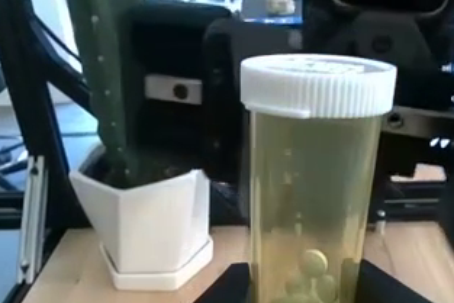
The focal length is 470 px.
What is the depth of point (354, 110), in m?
0.080
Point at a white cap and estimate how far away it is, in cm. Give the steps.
Position in the image: (298, 84)
Opposite edges: (241, 86), (393, 86)
Apparent size = 393 - 241 = 152 px
Actual size ~ 2.7 cm
Depth = focal length * actual size / apparent size = 470 * 2.7 / 152 = 8.3 cm
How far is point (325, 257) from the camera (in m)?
0.091
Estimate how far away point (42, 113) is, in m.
0.549
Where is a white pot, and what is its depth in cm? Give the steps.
Position in the image: (150, 219)
Opposite edges: (95, 230), (208, 230)
Apparent size = 208 - 95 = 113 px
Actual size ~ 12.2 cm
Depth = focal length * actual size / apparent size = 470 * 12.2 / 113 = 50.7 cm
